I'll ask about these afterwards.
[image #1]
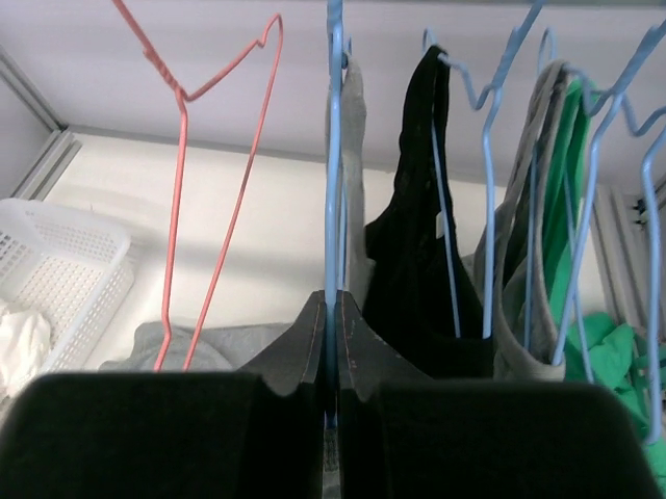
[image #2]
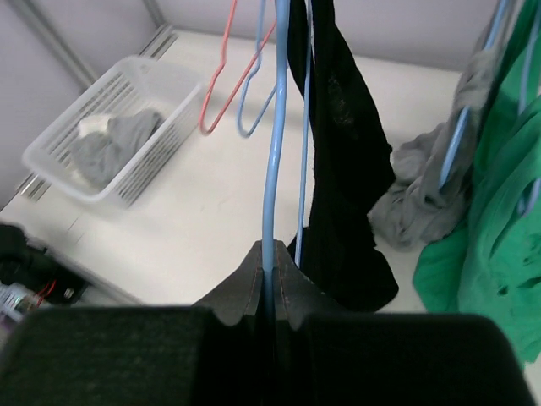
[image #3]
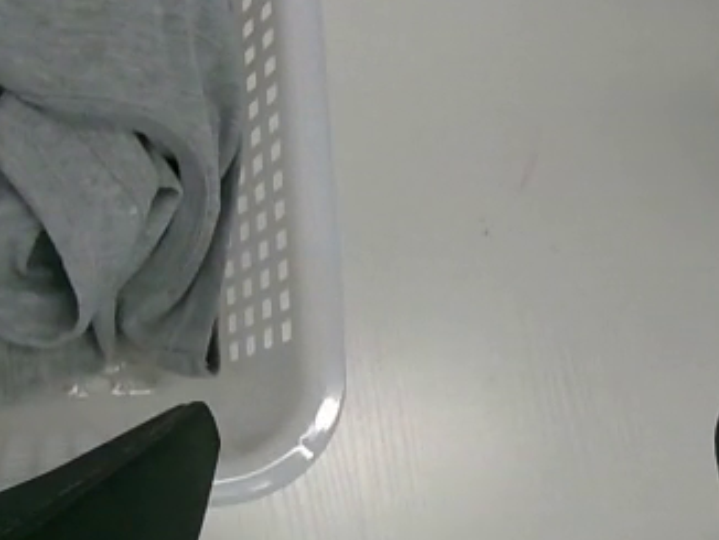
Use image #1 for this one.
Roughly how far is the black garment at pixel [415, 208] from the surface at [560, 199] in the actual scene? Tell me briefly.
About 12.6 cm apart.
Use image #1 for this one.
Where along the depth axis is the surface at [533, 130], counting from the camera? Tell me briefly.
32.4 cm, roughly.
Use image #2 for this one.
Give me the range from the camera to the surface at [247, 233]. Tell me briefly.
Close to 60.7 cm.
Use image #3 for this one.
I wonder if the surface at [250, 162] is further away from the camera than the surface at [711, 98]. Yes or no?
No.
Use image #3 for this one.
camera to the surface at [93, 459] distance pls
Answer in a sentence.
I'd say 11.5 cm.
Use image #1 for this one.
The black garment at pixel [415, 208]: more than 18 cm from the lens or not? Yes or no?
Yes.
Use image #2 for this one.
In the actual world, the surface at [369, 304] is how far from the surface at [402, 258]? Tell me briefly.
Just about 10.7 cm.
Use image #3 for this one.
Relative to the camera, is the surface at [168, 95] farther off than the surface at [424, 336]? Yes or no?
No.
